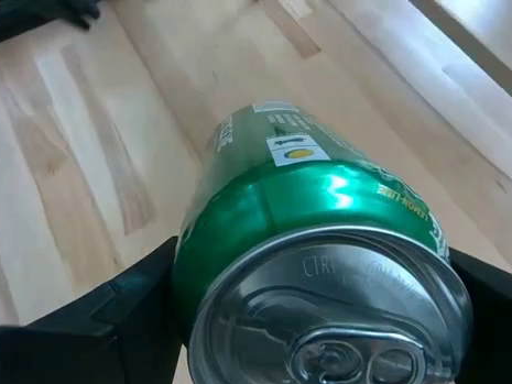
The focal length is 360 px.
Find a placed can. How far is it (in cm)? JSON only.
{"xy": [320, 296], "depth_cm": 6.5}
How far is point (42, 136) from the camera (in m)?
0.341
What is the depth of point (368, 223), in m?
0.064
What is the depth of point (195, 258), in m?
0.072
